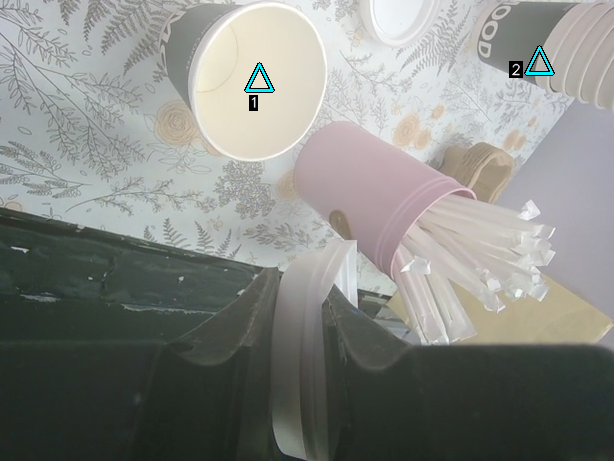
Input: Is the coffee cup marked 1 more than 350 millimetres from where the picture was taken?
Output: no
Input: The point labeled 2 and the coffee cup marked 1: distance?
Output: about 302 millimetres
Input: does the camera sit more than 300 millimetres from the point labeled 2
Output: yes
